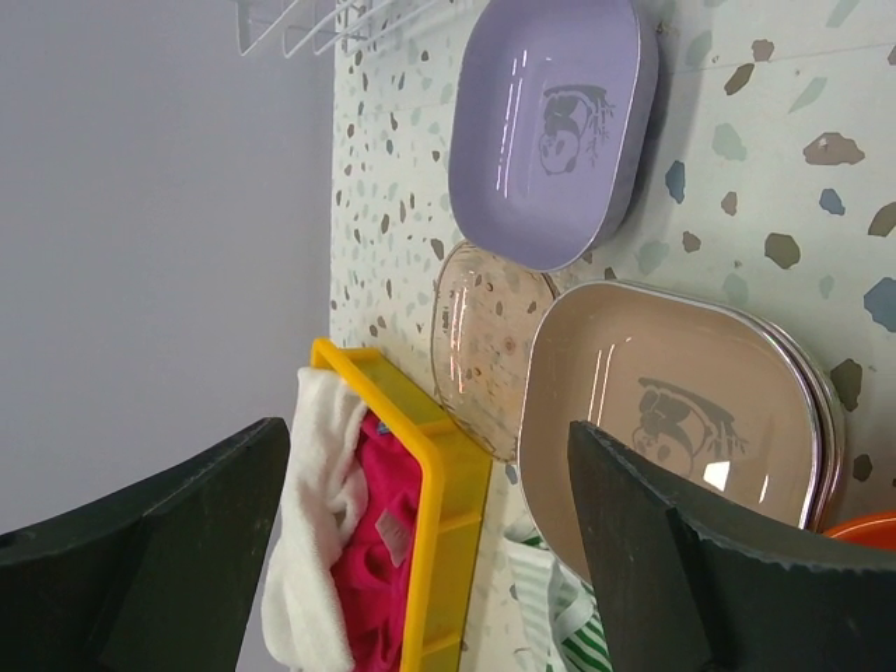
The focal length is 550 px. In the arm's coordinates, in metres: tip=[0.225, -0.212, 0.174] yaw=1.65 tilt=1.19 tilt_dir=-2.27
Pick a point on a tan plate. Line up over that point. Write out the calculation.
Tan plate: at (679, 377)
Spot straight below the gripper: (741, 379)
Offset right in the picture: about -0.030 m
Offset up in the picture: about -0.005 m
Picture right, in the arm's axes = (cos(yaw), sin(yaw)) = (cos(1.65), sin(1.65)) = (-0.079, 0.997)
Picture up, in the arm's axes = (-sin(yaw), cos(yaw)) = (-0.997, -0.079)
Move = offset right * picture right + offset up * picture up = -0.030 * (-0.079, 0.997) + (-0.005) * (-0.997, -0.079) = (0.007, -0.030) m
Target = tip + move = (0.225, -0.212) + (0.007, -0.030) = (0.232, -0.242) m
Distance to move = sqrt(0.007^2 + (-0.030)^2) = 0.031 m
Lined up before moving (within 0.02 m)? 0.031 >= 0.02, so no
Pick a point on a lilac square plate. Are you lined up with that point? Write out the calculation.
Lilac square plate: at (557, 73)
Spot straight below the gripper: (741, 379)
Offset right in the picture: about -0.127 m
Offset up in the picture: about 0.157 m
Picture right, in the arm's axes = (cos(yaw), sin(yaw)) = (cos(1.65), sin(1.65)) = (-0.079, 0.997)
Picture up, in the arm's axes = (-sin(yaw), cos(yaw)) = (-0.997, -0.079)
Move = offset right * picture right + offset up * picture up = -0.127 * (-0.079, 0.997) + 0.157 * (-0.997, -0.079) = (-0.146, -0.139) m
Target = tip + move = (0.225, -0.212) + (-0.146, -0.139) = (0.079, -0.351) m
Distance to move = sqrt((-0.146)^2 + (-0.139)^2) = 0.202 m
Lined up (within 0.02 m)? 0.202 >= 0.02, so no
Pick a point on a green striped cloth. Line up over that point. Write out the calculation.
Green striped cloth: at (557, 608)
Spot straight below the gripper: (741, 379)
Offset right in the picture: about -0.096 m
Offset up in the picture: about -0.153 m
Picture right, in the arm's axes = (cos(yaw), sin(yaw)) = (cos(1.65), sin(1.65)) = (-0.079, 0.997)
Picture up, in the arm's axes = (-sin(yaw), cos(yaw)) = (-0.997, -0.079)
Move = offset right * picture right + offset up * picture up = -0.096 * (-0.079, 0.997) + (-0.153) * (-0.997, -0.079) = (0.160, -0.084) m
Target = tip + move = (0.225, -0.212) + (0.160, -0.084) = (0.385, -0.296) m
Distance to move = sqrt(0.160^2 + (-0.084)^2) = 0.181 m
Lined up before moving (within 0.02 m)? 0.181 >= 0.02, so no
